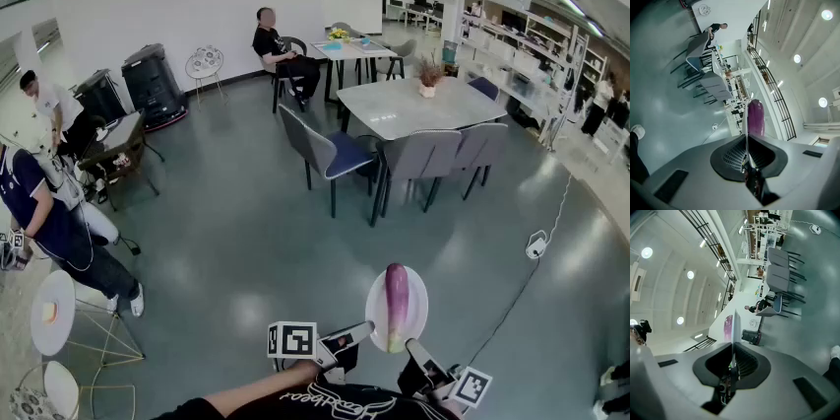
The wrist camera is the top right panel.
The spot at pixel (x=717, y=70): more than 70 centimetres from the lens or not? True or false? true
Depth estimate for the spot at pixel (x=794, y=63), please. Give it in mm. 3158 millimetres from the camera.
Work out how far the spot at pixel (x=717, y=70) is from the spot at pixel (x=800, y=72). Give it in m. Estimated: 6.07 metres.
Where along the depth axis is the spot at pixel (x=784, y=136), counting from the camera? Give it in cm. It's roughly 270 centimetres from the lens.
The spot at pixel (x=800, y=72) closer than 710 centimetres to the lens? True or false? true
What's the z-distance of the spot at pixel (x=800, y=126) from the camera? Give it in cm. The camera is 282 centimetres from the spot at pixel (x=800, y=126).
